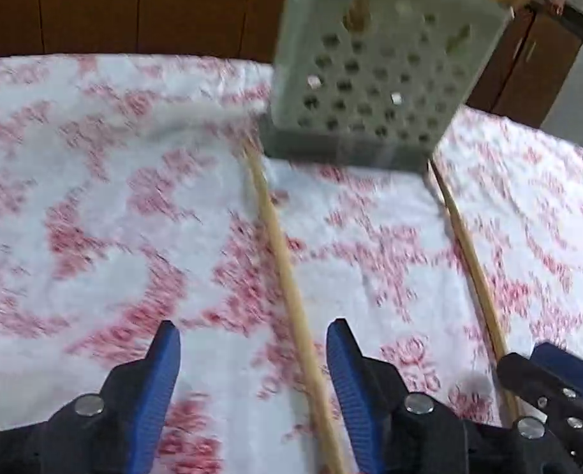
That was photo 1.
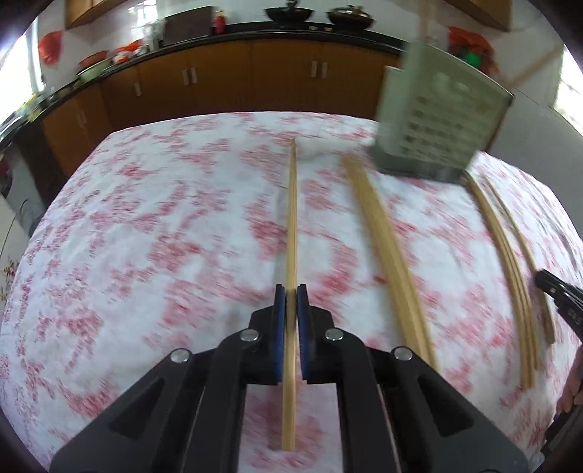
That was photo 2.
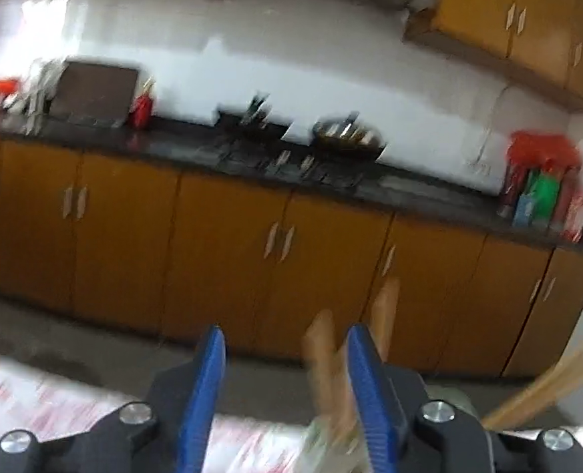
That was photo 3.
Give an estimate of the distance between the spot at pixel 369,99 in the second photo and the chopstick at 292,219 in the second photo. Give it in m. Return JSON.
{"value_m": 1.306}
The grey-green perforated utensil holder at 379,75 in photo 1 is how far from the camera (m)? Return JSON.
{"value_m": 0.210}
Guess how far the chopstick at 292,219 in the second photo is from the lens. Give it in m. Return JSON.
{"value_m": 0.156}
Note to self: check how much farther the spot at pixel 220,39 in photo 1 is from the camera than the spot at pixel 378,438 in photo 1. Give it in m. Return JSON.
{"value_m": 1.139}
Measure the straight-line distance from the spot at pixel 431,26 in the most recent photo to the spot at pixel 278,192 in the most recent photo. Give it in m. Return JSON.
{"value_m": 0.921}
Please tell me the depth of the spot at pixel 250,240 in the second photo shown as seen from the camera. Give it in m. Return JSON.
{"value_m": 0.148}
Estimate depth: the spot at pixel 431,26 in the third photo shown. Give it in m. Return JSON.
{"value_m": 1.417}
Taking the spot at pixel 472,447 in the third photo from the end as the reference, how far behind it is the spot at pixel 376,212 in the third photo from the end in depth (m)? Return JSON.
{"value_m": 0.163}
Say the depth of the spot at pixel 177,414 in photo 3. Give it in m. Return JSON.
{"value_m": 0.071}
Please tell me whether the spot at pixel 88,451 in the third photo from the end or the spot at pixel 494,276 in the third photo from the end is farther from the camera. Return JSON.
{"value": "spot at pixel 494,276 in the third photo from the end"}
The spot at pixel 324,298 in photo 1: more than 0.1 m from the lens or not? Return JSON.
{"value": true}
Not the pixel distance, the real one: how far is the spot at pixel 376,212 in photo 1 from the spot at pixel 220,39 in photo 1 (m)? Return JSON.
{"value_m": 1.218}
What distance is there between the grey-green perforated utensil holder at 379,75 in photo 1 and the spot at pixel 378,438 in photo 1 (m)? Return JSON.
{"value_m": 0.195}
